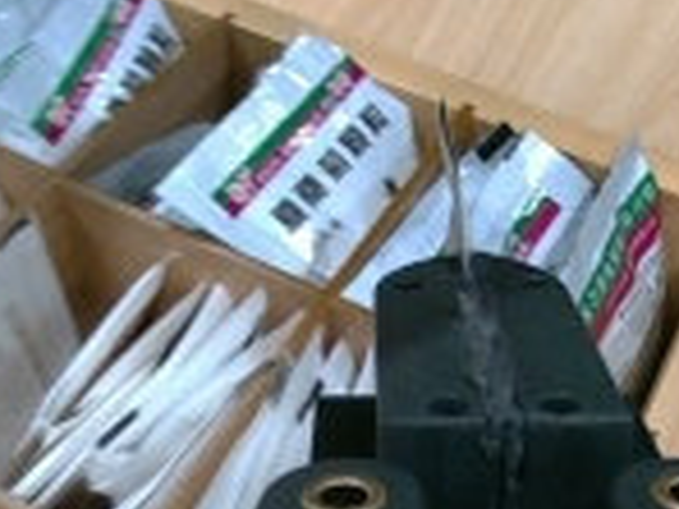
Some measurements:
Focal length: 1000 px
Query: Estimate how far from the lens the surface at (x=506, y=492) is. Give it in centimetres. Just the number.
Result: 8.4
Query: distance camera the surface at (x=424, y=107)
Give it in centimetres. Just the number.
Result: 25.3
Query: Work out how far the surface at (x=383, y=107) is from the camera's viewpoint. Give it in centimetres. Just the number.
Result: 25.1
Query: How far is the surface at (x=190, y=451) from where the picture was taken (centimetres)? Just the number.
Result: 18.4
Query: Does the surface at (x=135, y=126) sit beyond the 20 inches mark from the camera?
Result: no
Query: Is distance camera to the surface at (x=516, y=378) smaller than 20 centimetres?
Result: yes
